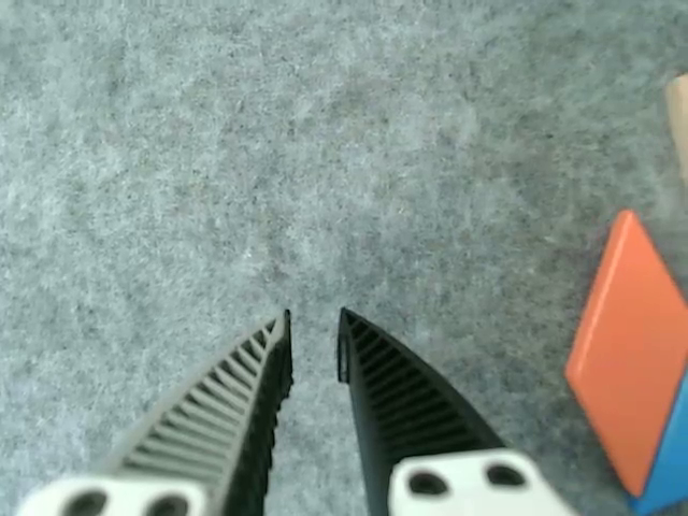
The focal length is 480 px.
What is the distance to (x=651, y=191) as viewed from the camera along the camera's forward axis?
0.14 meters

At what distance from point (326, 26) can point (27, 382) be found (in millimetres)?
165

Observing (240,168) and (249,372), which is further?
(240,168)

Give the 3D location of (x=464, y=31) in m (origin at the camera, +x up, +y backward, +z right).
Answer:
(0.072, -0.153, 0.038)

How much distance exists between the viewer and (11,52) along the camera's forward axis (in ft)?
0.61

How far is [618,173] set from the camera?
142 mm

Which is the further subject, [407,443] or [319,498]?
[319,498]

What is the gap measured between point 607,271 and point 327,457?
0.327 ft

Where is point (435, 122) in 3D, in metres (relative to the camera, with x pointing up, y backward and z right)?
(0.044, -0.153, 0.029)

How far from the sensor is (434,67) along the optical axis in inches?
6.06

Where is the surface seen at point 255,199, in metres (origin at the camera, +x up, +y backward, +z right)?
(0.021, -0.164, -0.029)

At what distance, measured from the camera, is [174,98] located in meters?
0.17

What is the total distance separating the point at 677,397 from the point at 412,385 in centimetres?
7.9

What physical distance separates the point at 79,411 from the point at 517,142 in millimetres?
174

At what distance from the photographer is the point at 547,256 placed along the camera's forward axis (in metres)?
0.14

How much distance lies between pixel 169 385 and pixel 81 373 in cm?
3.4

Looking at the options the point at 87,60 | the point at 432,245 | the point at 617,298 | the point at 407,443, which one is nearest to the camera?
the point at 407,443

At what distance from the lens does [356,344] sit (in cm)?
11.8

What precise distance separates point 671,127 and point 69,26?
20.7cm

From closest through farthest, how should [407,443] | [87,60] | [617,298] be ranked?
[407,443]
[617,298]
[87,60]

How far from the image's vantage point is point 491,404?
5.76 inches

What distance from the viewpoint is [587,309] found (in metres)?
0.13

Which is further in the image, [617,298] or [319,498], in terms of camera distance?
[319,498]
